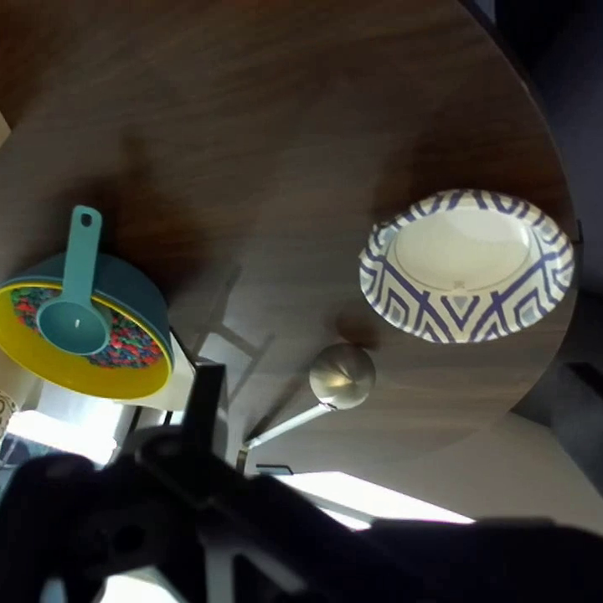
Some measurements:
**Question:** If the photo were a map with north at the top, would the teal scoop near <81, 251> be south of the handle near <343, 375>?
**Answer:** no

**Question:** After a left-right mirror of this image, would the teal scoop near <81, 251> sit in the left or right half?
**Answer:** right

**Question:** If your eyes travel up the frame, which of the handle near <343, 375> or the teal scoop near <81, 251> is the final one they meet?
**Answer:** the teal scoop

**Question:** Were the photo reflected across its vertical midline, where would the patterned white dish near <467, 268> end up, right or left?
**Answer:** left

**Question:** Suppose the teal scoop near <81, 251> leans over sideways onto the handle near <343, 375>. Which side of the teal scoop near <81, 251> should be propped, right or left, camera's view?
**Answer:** right

